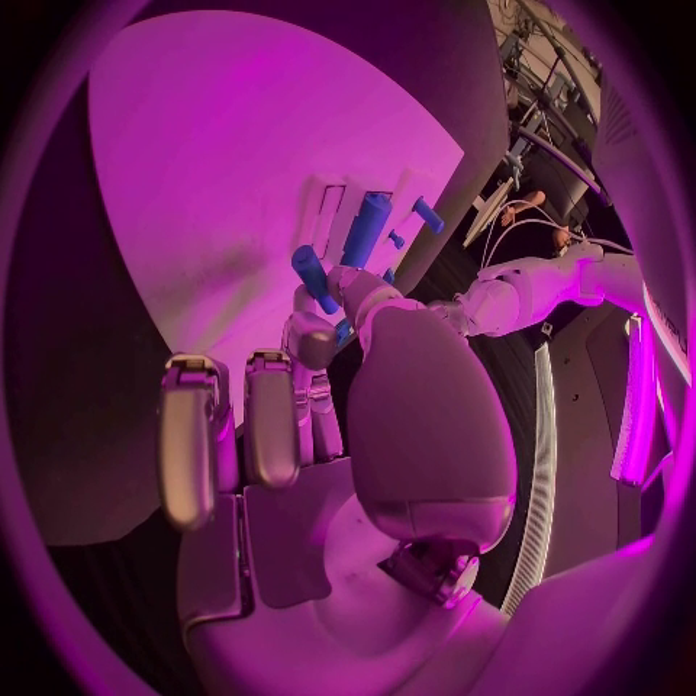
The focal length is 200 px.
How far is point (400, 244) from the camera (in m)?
0.22
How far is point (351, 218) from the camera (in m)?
0.14
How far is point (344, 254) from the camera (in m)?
0.16
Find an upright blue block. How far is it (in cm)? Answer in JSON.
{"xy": [364, 226], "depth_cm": 14.0}
